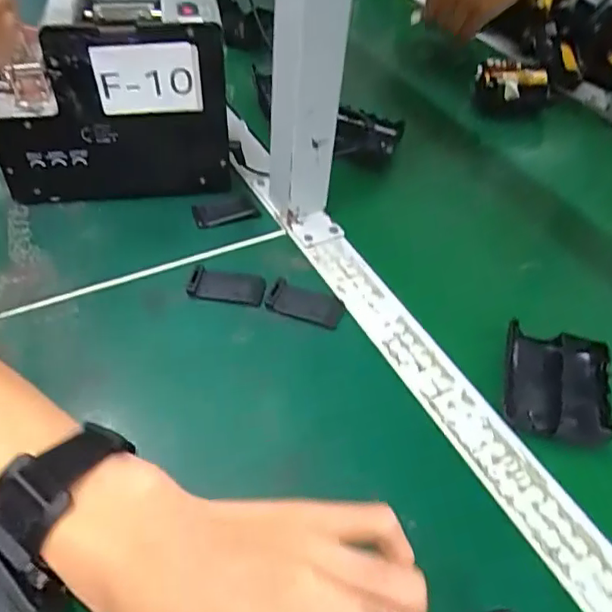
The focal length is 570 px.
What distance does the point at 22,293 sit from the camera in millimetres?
415

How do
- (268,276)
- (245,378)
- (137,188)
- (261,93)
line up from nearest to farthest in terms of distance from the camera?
(245,378), (268,276), (137,188), (261,93)

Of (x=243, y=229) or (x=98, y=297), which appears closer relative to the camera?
(x=98, y=297)

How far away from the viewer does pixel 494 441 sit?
0.36 meters

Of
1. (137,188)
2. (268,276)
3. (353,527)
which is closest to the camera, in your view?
(353,527)

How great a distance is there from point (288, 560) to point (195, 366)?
0.659 ft

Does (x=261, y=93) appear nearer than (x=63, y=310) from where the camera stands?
No

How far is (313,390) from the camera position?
388 mm

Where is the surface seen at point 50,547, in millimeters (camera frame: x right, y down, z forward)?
(-107, 101, 239)

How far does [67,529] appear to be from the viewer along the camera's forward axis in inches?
9.44

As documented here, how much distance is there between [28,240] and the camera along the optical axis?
45.2 centimetres

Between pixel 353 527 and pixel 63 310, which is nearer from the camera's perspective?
pixel 353 527

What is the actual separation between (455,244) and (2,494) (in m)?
0.52

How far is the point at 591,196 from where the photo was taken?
70.4cm

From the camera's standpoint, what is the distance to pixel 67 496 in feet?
0.80

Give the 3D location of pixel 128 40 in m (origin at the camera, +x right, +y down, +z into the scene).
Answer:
(-0.123, -0.184, 0.397)

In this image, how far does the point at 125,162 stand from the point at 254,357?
205mm

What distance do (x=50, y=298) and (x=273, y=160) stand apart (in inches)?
8.96

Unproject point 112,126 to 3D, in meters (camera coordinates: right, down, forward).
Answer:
(-0.150, -0.139, 0.444)

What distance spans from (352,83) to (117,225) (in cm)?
76.8

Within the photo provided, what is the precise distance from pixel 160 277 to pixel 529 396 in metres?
0.28

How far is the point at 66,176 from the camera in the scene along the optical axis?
469 mm

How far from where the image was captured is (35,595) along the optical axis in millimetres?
253
